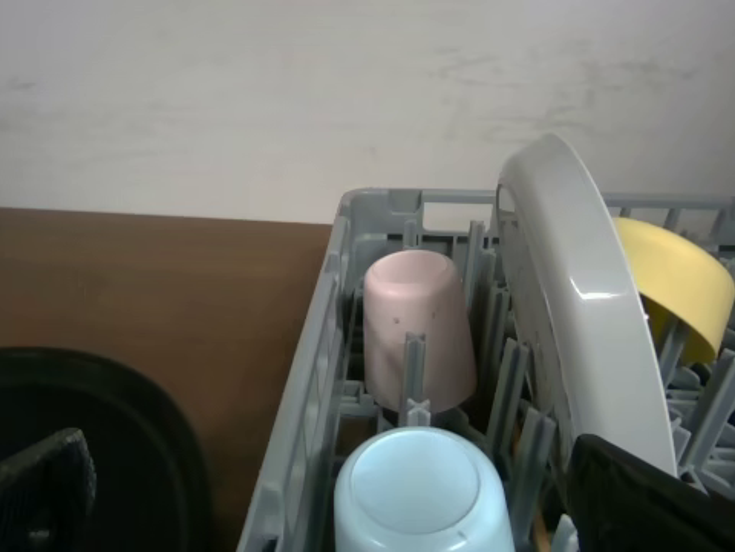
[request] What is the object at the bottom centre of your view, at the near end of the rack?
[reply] It is a light blue cup turned upside down.
[request] camera to the spot at pixel (668, 313) distance pls
Answer in centimeters. Say it as you would aloud.
[reply] thirty centimetres
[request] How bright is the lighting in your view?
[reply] Fairly dim
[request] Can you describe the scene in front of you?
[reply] A grey plastic dish rack stands on a brown surface against a pale, slightly marked wall. It holds upside-down pink and light blue cups, a large white dish standing on its edge, and a yellow bowl or cup. A round black object sits to the left of the rack, and dark gripper parts show at the lower edges.
[request] From the camera, how far is the blue cup seen at (423, 491), in centimeters? Say it as you would aloud.
[reply] seventeen centimetres
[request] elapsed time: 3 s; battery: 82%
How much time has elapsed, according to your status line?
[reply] 3 seconds
[request] I'd like the distance from the camera to the spot at pixel (250, 243). Answer in centimeters. Say it as you would aloud.
[reply] fifty-nine centimetres
